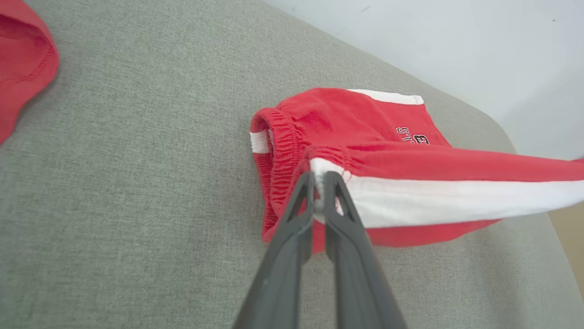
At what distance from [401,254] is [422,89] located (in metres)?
0.301

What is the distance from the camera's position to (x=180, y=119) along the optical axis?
0.194 m

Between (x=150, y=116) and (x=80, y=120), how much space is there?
37mm

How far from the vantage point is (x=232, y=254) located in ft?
0.575

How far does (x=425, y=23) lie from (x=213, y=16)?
17.80 inches

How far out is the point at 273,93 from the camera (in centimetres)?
24.6

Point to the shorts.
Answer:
(407, 165)

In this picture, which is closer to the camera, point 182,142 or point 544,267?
point 182,142

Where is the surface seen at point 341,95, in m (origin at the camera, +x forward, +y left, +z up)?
(0.264, -0.048, 0.067)

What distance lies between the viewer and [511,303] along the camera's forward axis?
30.4 centimetres

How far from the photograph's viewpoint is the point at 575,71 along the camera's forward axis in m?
0.634

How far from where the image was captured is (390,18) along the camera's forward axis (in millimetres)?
510

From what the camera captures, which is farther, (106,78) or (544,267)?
(544,267)

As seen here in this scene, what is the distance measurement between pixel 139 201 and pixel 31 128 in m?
0.068

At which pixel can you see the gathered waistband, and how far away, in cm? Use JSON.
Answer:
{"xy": [282, 148], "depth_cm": 17.9}

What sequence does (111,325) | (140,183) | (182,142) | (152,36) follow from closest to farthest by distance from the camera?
(111,325) < (140,183) < (182,142) < (152,36)

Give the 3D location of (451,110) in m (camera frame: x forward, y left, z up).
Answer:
(0.452, -0.274, 0.093)

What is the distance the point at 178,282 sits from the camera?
0.519 ft

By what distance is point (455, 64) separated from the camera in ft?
2.014
